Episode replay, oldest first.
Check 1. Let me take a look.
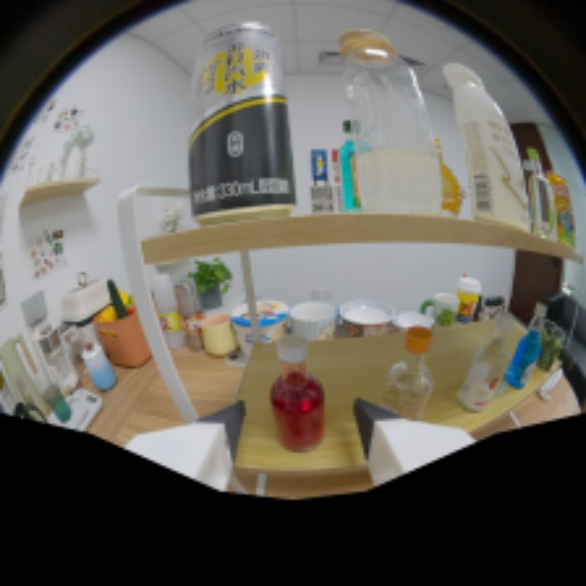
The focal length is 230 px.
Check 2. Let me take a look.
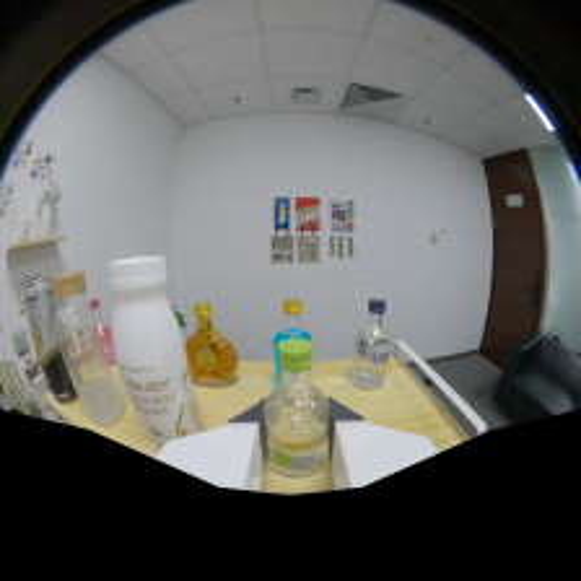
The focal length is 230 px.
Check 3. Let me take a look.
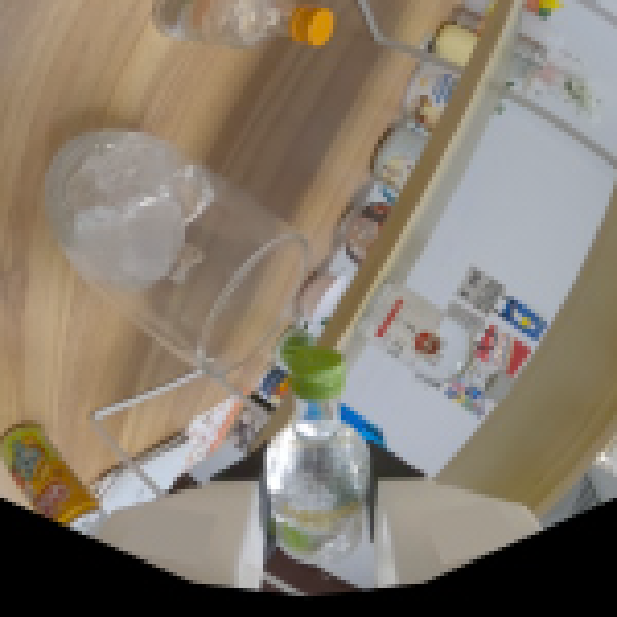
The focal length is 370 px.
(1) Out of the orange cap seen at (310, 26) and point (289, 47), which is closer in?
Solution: The orange cap seen at (310, 26).
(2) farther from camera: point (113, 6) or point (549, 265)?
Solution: Point (549, 265).
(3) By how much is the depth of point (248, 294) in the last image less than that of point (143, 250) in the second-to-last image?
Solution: 49.1 in.
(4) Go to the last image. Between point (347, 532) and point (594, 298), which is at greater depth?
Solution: Point (594, 298).
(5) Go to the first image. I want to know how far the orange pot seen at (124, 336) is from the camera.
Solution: 18.0 in.
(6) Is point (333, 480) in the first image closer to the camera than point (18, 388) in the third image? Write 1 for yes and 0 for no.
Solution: 0
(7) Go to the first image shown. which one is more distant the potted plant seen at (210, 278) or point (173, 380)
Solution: The potted plant seen at (210, 278).
